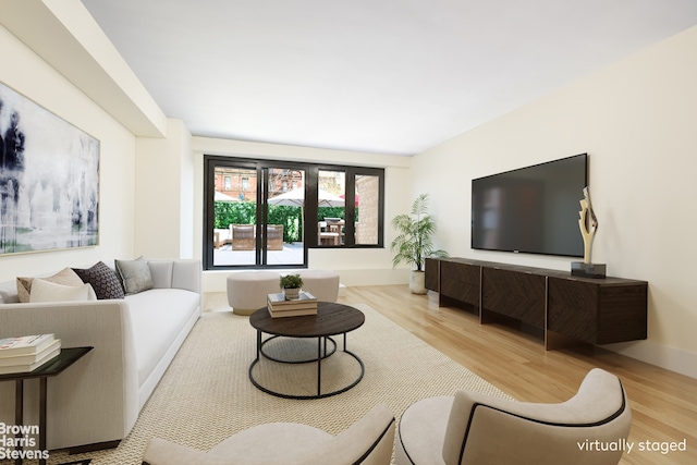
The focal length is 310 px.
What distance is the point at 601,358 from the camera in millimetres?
2738

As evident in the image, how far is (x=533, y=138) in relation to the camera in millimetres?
3664

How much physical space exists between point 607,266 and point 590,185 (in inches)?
31.2

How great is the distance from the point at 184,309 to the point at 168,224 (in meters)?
1.97

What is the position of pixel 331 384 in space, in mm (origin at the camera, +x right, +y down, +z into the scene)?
(-119, 1074, 2188)

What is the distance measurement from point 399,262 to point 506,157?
9.55 feet

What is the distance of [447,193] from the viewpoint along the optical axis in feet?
17.3

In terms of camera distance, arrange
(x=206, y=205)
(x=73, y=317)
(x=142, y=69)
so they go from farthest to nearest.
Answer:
(x=206, y=205) → (x=142, y=69) → (x=73, y=317)

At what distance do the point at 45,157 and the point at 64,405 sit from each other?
6.43ft

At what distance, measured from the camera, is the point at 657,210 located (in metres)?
2.56

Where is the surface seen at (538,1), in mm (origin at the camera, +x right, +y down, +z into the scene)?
(1288, -1564, 2104)

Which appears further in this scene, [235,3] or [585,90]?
[585,90]

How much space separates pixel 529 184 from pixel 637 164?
40.2 inches

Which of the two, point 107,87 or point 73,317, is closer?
point 73,317

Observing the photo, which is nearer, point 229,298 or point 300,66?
point 300,66

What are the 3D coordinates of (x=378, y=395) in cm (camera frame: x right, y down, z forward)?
(20, 108, 205)

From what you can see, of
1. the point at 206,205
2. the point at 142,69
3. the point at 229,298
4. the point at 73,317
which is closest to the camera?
the point at 73,317

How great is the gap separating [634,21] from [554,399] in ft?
9.04

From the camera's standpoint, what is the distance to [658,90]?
8.38ft

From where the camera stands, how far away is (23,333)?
1453mm

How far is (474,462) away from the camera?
67cm

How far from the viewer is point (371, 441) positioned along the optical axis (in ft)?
2.00

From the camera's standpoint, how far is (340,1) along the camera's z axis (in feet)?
6.95
